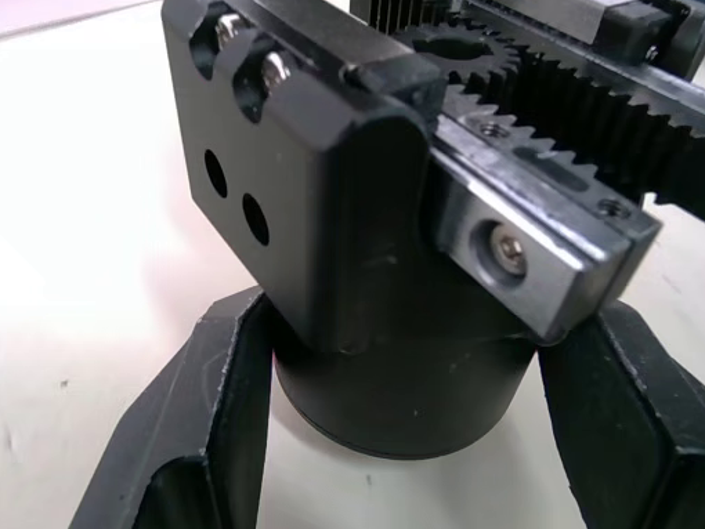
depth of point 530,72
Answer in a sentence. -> Point 530,72 has a depth from the camera of 6.9cm.
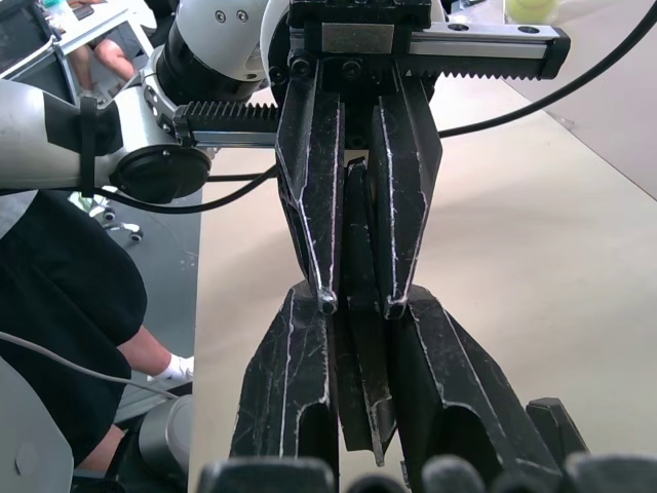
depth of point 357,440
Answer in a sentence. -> Point 357,440 has a depth from the camera of 8.4cm.
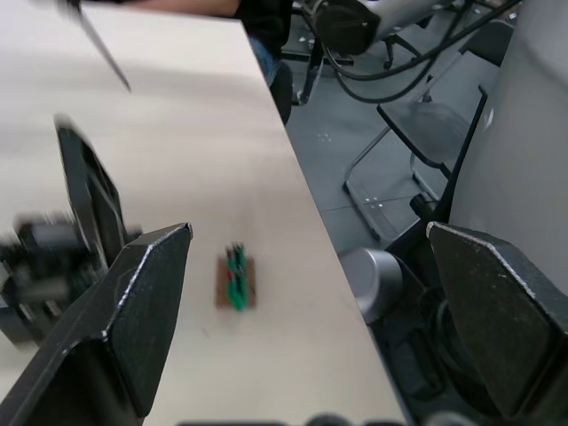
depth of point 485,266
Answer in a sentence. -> Point 485,266 has a depth from the camera of 7.3cm.
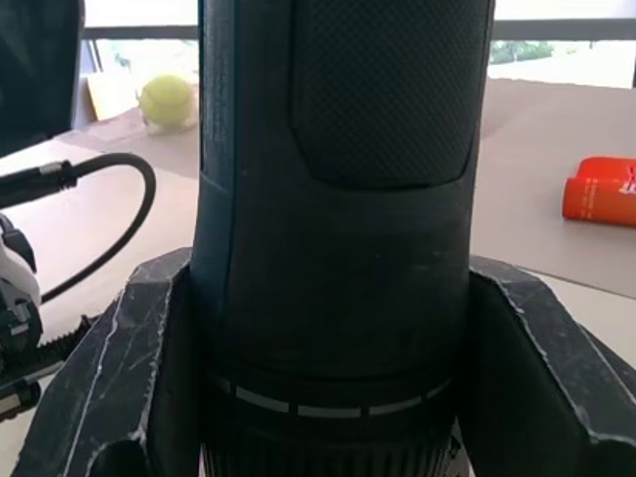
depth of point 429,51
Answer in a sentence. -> Point 429,51 has a depth from the camera of 6.3cm.
